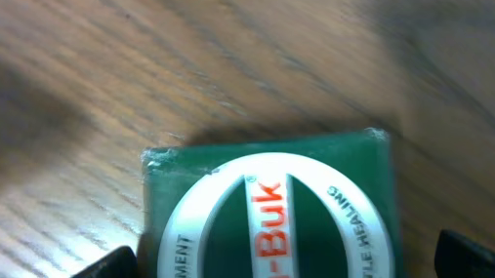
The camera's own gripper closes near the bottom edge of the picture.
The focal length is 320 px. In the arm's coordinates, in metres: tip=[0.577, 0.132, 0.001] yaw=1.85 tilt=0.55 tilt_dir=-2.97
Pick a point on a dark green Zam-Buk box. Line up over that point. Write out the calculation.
Dark green Zam-Buk box: pixel (274, 255)
Spot straight below the gripper: (274, 265)
Offset right in the image ≈ 0.000 m
Offset up in the image ≈ 0.006 m
Image right, in the arm's axes = (cos(yaw), sin(yaw)) = (cos(1.85), sin(1.85)) = (-0.276, 0.961)
Image up, in the arm's axes = (-sin(yaw), cos(yaw)) = (-0.961, -0.276)
Move = offset right · image right + offset up · image up = 0.000 · (-0.276, 0.961) + 0.006 · (-0.961, -0.276) = (-0.006, -0.002) m
Goal = tip + move = (0.577, 0.132) + (-0.006, -0.002) = (0.571, 0.130) m
Distance to move = √((-0.006)² + (-0.002)²) = 0.006 m
Lined up before moving (within 0.02 m)? 0.006 < 0.02, so yes
